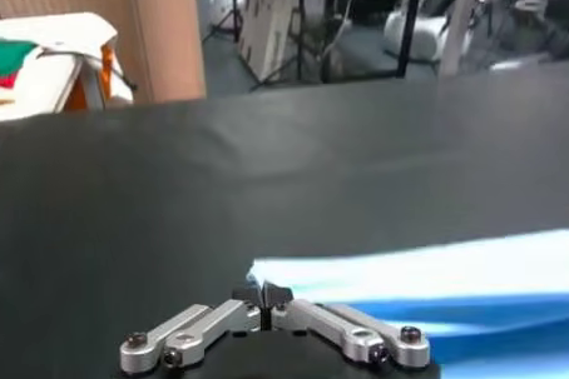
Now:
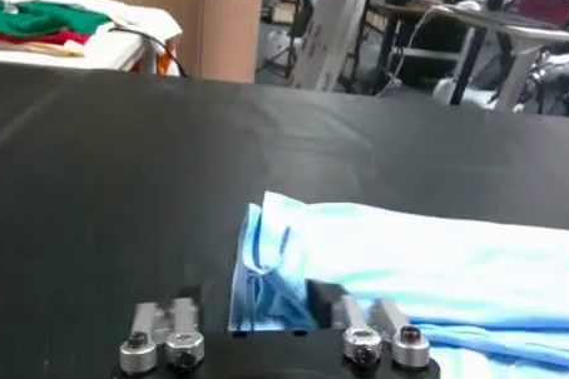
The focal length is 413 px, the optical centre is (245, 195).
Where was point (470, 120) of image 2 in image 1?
[422, 95]
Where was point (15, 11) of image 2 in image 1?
out of view
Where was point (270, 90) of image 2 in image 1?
[220, 103]
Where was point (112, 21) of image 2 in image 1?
[38, 46]
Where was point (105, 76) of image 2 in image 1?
[42, 125]
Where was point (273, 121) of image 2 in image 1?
[228, 145]
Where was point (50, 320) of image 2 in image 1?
out of view
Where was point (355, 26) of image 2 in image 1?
out of view
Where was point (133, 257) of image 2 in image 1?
[110, 365]
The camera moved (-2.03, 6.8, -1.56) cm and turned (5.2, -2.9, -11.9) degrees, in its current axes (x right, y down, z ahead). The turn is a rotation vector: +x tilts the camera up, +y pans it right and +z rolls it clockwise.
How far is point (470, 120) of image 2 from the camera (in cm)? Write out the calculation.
In image 1: (422, 95)
Lens distortion: small
With the camera's turn undone = (422, 95) rotated by (-5.2, 2.9, 11.9) degrees = (458, 173)
Shift in y = 173 − 120 = 53 px
Pixels from centre = 173 − 195 = -22 px
Depth = (focal length × move down − pixels from centre × move ahead) / shift = (413 × 6.8 − (-22) × (-1.56)) / 53 = (2808.4 − 34.32) / 53 = 2774.08 / 53 = 52.3 cm
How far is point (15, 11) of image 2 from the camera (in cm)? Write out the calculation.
In image 1: out of view, so can't triangulate
Depth by eye ≈ 63.5 cm
